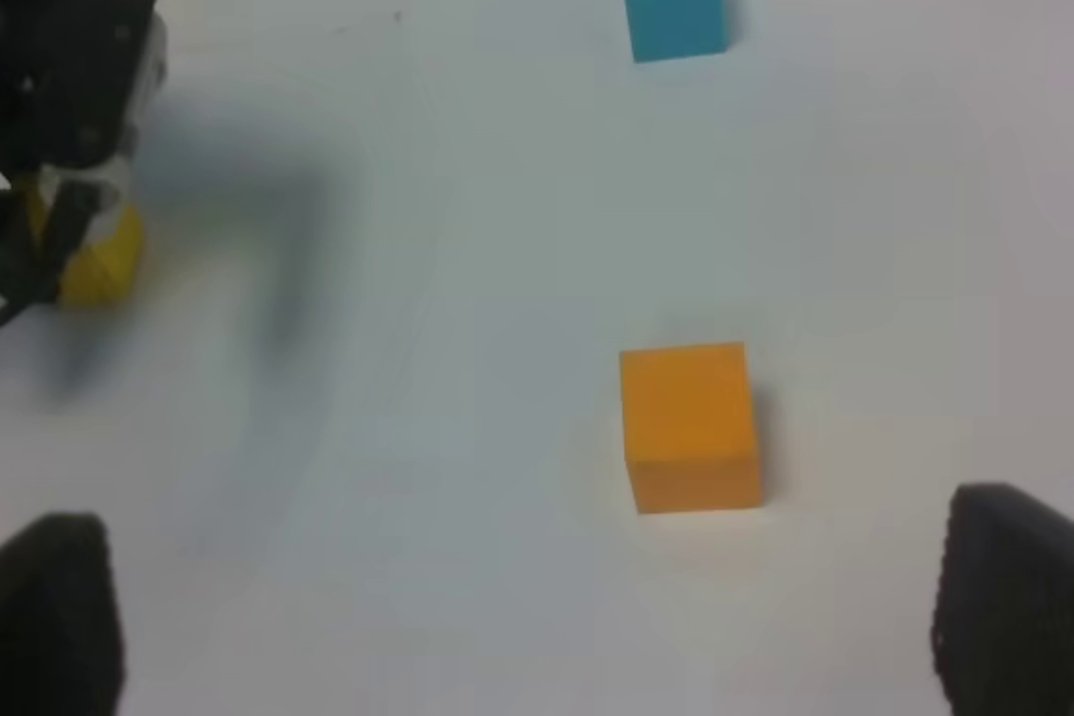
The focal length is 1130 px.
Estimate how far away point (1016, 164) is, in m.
0.423
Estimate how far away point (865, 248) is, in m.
0.416
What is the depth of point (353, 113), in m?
0.523
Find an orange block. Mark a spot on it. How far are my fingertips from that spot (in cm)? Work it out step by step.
Where the fingertips would meet: at (513, 562), depth ≈ 12.0 cm
Orange block: at (685, 396), depth ≈ 35.9 cm
Ahead = object depth - fingertip depth = 35.9 - 12.0 = 23.9 cm
Right of the fingertips ≈ 6.4 cm
Down from the fingertips ≈ 0.9 cm
Total distance = sqrt(ahead^2 + right^2 + down^2) = sqrt(23.9^2 + 6.4^2 + 0.9^2) = 24.8 cm
